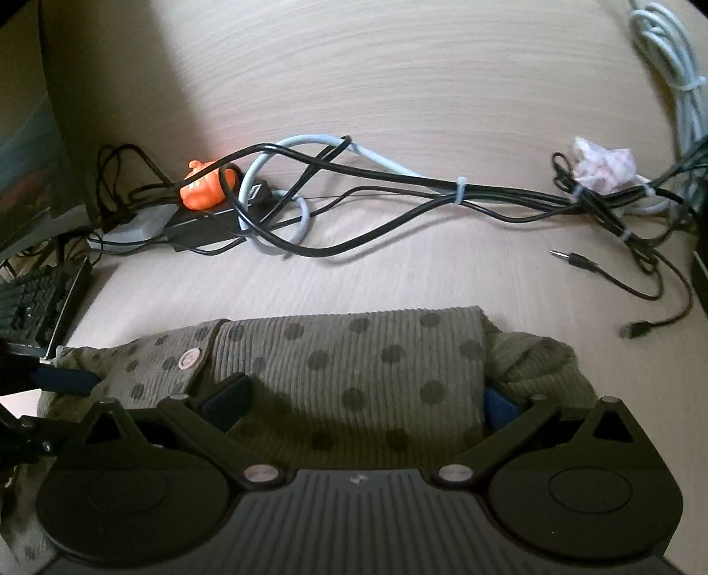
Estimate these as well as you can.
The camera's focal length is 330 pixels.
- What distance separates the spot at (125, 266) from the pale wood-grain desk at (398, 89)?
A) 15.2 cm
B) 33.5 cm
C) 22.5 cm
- B
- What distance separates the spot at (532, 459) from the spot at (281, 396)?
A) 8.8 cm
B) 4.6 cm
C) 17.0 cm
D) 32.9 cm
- A
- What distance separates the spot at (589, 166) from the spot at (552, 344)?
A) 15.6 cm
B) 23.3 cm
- A
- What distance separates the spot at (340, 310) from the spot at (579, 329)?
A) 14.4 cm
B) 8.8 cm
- A
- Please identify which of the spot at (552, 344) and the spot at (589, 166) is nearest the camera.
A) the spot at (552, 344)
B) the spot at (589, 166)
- A
